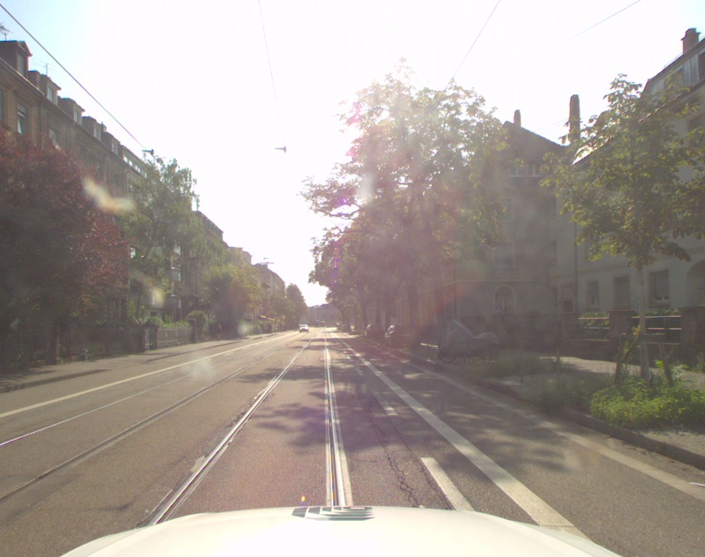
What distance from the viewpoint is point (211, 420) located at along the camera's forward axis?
300 inches

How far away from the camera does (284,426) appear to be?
7.13m

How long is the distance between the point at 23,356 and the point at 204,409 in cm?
1421

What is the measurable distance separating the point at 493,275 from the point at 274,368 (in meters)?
20.7

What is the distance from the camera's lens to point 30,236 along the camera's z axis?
634 inches

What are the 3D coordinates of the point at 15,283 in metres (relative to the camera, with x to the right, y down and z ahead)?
(-12.11, 0.18, 16.97)

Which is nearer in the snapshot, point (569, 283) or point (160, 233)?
point (569, 283)

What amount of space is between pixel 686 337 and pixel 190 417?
479 inches

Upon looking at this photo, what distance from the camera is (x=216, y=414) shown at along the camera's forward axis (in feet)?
26.4

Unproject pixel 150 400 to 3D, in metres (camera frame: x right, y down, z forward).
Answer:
(-4.23, 2.52, 9.84)

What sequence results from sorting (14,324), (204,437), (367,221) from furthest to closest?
(367,221)
(14,324)
(204,437)

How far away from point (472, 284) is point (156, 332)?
21.0 metres

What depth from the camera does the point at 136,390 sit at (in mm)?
11519

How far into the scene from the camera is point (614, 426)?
6.82 m

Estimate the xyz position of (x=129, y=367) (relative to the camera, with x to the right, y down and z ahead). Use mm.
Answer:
(-8962, 3536, 18920)

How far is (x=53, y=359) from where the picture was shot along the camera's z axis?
18744mm

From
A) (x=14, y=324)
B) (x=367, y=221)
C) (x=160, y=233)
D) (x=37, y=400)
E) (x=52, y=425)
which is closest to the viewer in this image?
(x=52, y=425)

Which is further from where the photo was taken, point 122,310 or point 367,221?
point 122,310

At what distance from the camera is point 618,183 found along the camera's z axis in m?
7.48

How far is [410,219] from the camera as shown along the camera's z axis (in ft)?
88.7

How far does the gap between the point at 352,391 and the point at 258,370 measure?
6.39 m

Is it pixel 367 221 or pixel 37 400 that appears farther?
pixel 367 221

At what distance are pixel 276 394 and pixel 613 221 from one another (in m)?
7.37
